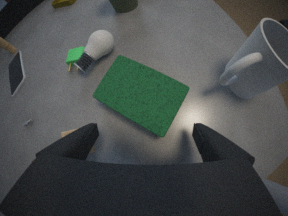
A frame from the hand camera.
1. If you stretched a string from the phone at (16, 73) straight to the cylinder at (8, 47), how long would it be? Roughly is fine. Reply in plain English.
Close to 0.13 metres.
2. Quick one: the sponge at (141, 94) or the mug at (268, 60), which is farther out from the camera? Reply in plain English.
I'd go with the sponge.
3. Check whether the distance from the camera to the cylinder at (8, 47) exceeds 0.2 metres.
Yes.
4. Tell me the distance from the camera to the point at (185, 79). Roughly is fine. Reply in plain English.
It's 0.19 metres away.
